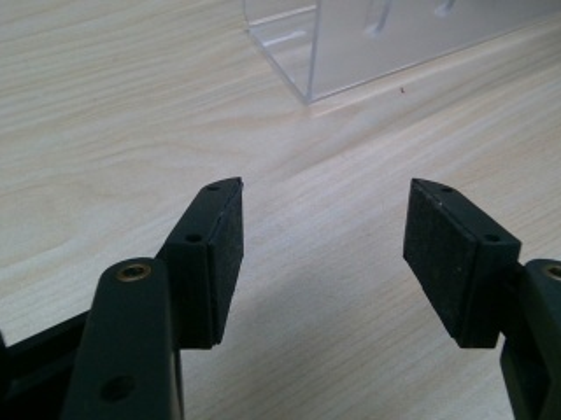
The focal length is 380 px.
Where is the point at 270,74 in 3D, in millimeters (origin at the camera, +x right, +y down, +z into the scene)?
(-5, -69, 193)

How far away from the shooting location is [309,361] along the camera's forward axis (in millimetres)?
122

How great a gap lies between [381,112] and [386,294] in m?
0.092

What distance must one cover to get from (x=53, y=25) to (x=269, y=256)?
17.7cm

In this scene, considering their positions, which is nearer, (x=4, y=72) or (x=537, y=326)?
(x=537, y=326)

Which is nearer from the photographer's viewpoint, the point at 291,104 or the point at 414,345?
the point at 414,345

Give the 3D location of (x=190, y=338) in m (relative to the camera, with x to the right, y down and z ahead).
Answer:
(-0.018, 0.025, 0.076)

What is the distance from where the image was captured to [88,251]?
5.53 inches

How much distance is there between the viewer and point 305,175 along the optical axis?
0.161 meters

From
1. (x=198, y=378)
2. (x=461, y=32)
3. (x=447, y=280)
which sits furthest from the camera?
(x=461, y=32)

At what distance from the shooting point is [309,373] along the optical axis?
0.394 feet

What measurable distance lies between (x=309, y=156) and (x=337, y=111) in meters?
0.032

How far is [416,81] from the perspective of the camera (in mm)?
195

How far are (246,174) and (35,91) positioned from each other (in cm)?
10.9

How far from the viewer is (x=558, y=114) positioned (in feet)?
0.606

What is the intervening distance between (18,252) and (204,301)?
0.334 feet

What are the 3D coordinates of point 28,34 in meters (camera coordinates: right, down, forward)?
(-0.130, -0.091, 0.203)

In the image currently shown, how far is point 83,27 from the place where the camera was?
0.208m

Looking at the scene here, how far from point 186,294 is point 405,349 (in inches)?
3.29

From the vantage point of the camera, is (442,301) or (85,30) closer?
(442,301)

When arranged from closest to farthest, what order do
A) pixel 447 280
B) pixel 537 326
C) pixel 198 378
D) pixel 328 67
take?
pixel 537 326, pixel 447 280, pixel 198 378, pixel 328 67

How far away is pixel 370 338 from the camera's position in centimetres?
12.6

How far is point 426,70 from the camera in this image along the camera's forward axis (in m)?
0.199
